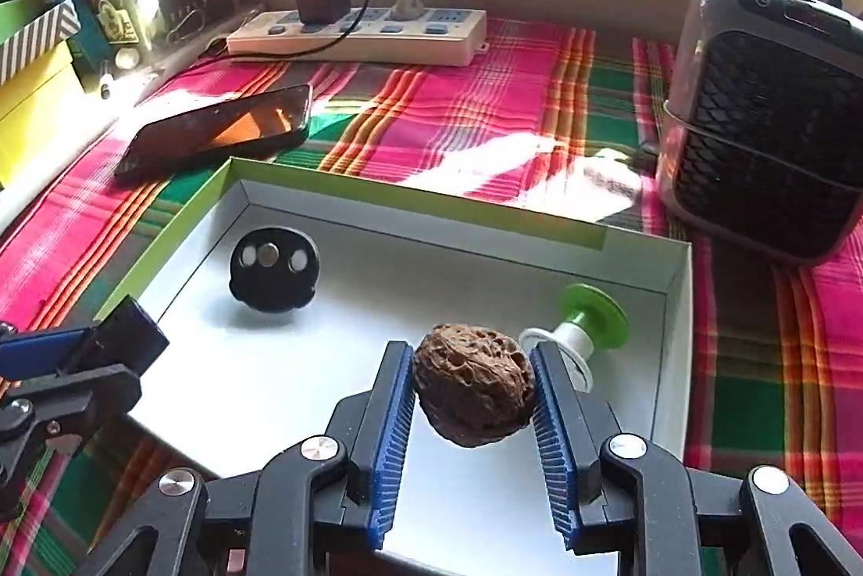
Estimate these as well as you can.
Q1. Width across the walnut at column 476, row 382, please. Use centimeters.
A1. My estimate is 2.7 centimeters.

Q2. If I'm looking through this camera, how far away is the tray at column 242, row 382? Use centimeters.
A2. 19.0 centimeters.

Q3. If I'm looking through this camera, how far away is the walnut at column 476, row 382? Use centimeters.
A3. Around 10.1 centimeters.

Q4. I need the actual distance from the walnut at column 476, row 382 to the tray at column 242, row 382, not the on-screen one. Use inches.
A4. Estimated: 5.5 inches.

